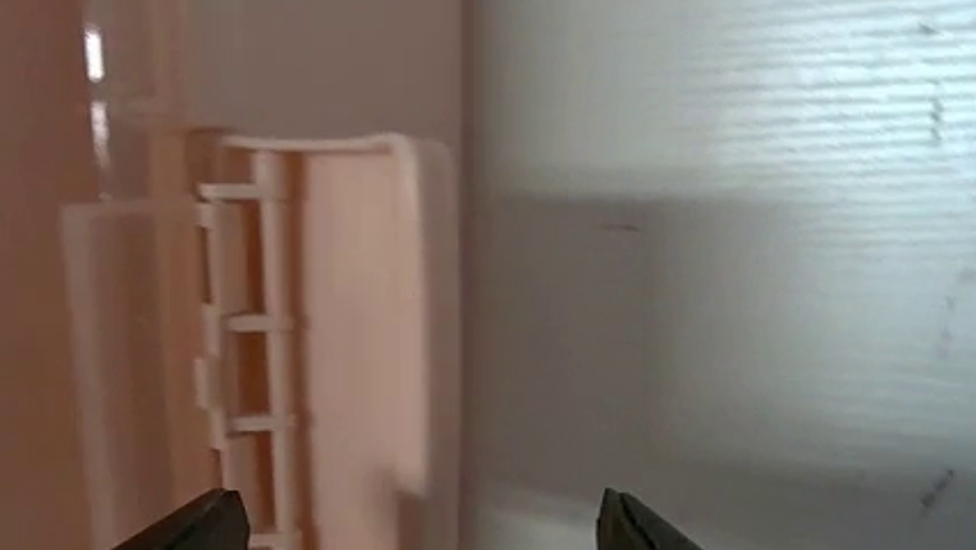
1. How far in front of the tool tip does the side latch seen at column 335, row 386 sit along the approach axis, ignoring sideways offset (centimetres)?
2.4
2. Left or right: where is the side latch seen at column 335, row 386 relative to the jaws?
left
